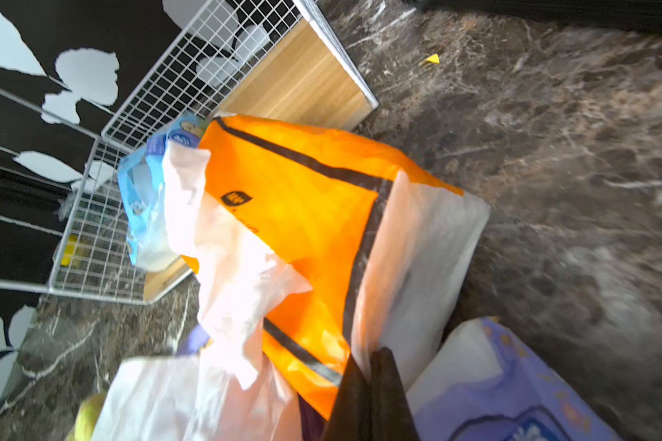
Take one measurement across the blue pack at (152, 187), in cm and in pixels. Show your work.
True size: about 14.0 cm
Endpoints: (135, 266), (166, 125)
Size in the image = sqrt((166 - 135)^2 + (266 - 125)^2) = 144 px
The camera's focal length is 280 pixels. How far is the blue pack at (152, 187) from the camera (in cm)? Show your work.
Distance from the camera = focal length * true size / size in the image = 280 * 14.0 / 144 = 27.2 cm
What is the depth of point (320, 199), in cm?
10.5
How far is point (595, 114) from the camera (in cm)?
14.1
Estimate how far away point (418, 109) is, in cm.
20.2
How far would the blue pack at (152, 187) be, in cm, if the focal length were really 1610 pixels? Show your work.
Distance from the camera = focal length * true size / size in the image = 1610 * 14.0 / 144 = 156.5 cm
